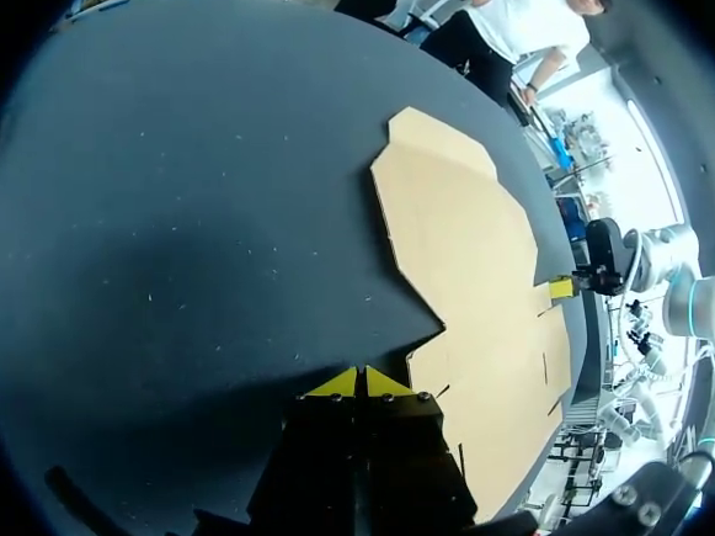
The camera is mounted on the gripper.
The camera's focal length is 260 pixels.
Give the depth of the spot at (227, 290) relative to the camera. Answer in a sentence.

Looking through the camera, the spot at (227, 290) is about 96 millimetres away.

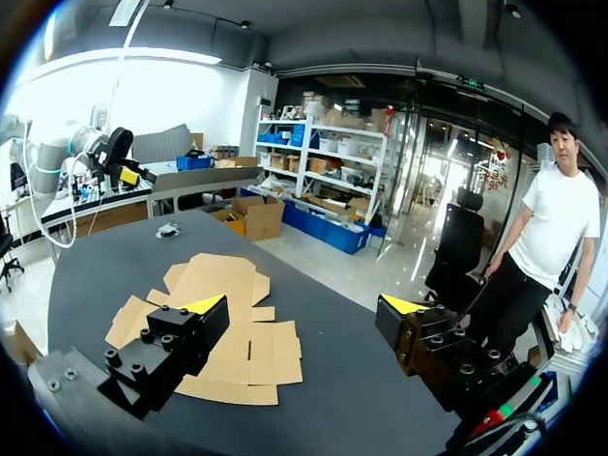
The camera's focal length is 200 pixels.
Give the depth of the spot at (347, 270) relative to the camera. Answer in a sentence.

Looking through the camera, the spot at (347, 270) is about 1910 millimetres away.

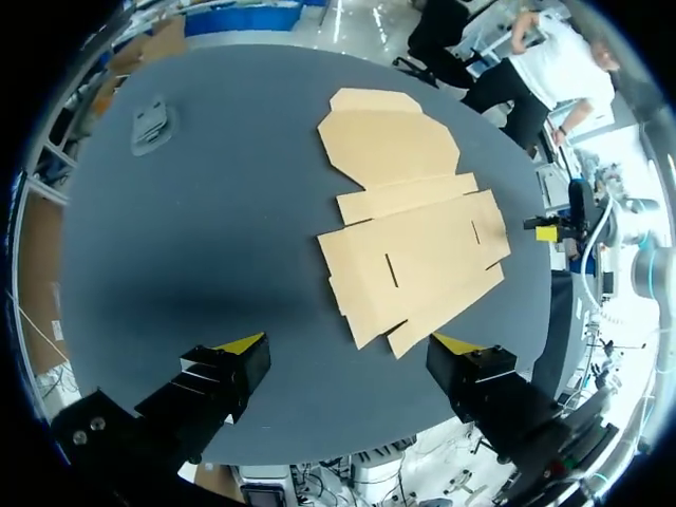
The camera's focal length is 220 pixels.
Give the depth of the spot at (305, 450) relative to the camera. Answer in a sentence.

Looking through the camera, the spot at (305, 450) is about 221 millimetres away.

